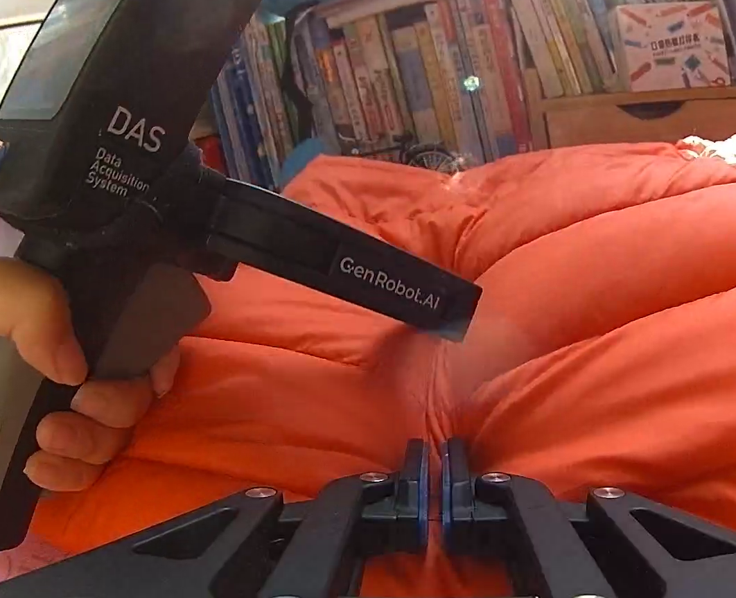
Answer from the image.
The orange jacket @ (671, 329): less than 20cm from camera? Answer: Yes.
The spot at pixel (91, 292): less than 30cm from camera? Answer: Yes.
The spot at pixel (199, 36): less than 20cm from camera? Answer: Yes.
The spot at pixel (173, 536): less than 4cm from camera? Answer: No.
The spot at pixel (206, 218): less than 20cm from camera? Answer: Yes.
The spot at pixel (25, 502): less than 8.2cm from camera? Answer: No.
